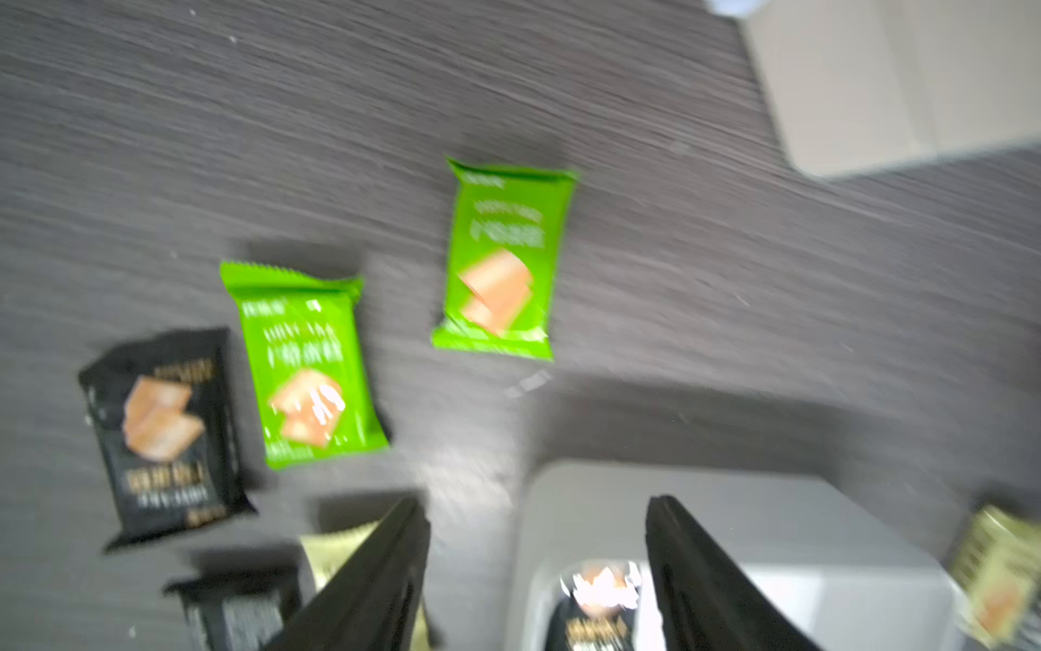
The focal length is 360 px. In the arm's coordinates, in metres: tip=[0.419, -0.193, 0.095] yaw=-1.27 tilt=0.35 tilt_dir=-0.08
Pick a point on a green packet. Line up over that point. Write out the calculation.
Green packet: at (320, 421)
Going straight down, the gripper lands at: (501, 404)
Error right in the picture ≈ -0.078 m
Error up in the picture ≈ 0.001 m
Picture right, in the arm's axes = (cos(yaw), sin(yaw)) = (cos(-1.27), sin(-1.27)) = (0.296, -0.955)
Picture up, in the arm's axes = (-sin(yaw), cos(yaw)) = (0.955, 0.296)
Move = error right × picture right + error up × picture up = -0.078 × (0.296, -0.955) + 0.001 × (0.955, 0.296) = (-0.022, 0.075) m
Target = tip + move = (0.419, -0.193) + (-0.022, 0.075) = (0.397, -0.118) m
Length of the move = √((-0.022)² + 0.075²) = 0.078 m
Already lined up (within 0.02 m)? 0.078 ≥ 0.02, so no
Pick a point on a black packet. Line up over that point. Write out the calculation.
Black packet: at (153, 385)
Going straight down, the gripper lands at: (501, 404)
Error right in the picture ≈ -0.138 m
Error up in the picture ≈ 0.019 m
Picture right, in the arm's axes = (cos(yaw), sin(yaw)) = (cos(-1.27), sin(-1.27)) = (0.296, -0.955)
Picture up, in the arm's axes = (-sin(yaw), cos(yaw)) = (0.955, 0.296)
Move = error right × picture right + error up × picture up = -0.138 × (0.296, -0.955) + 0.019 × (0.955, 0.296) = (-0.023, 0.137) m
Target = tip + move = (0.419, -0.193) + (-0.023, 0.137) = (0.396, -0.056) m
Length of the move = √((-0.023)² + 0.137²) = 0.139 m
Already lined up (within 0.02 m)? 0.139 ≥ 0.02, so no
